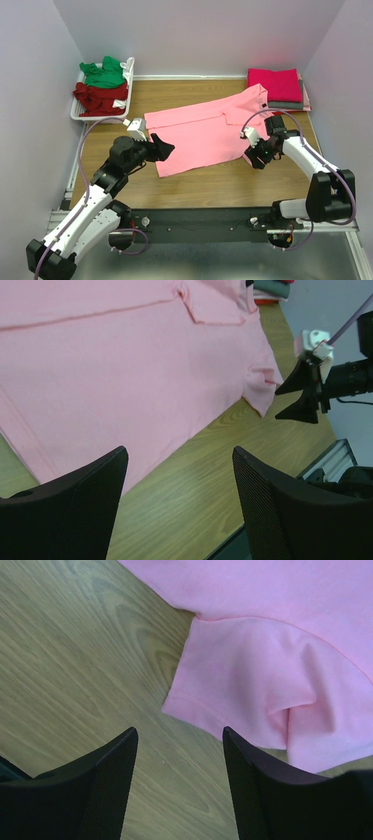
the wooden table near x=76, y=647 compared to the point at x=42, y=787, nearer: The point at x=42, y=787
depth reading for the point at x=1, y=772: 22.5 cm
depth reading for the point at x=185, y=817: 25.1 cm
